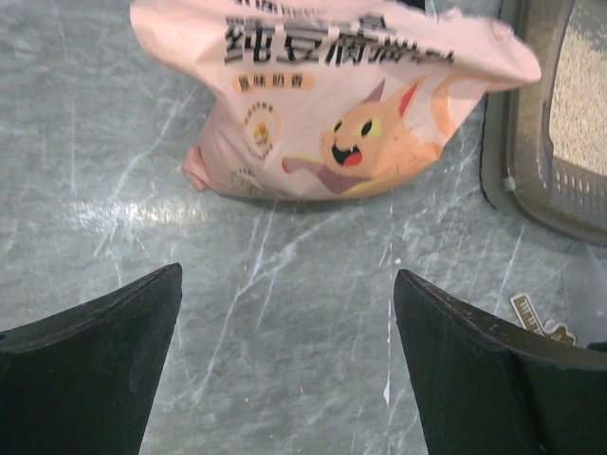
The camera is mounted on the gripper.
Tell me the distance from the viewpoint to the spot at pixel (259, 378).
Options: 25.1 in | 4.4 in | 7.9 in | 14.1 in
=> 14.1 in
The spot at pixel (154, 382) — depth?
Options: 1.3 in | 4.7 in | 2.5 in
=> 4.7 in
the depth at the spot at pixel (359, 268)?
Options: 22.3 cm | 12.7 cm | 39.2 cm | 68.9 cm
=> 39.2 cm
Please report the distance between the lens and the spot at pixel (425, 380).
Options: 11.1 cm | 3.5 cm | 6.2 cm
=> 11.1 cm
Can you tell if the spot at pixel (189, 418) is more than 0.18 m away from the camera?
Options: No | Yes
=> Yes
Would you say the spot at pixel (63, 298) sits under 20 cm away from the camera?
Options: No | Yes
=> No
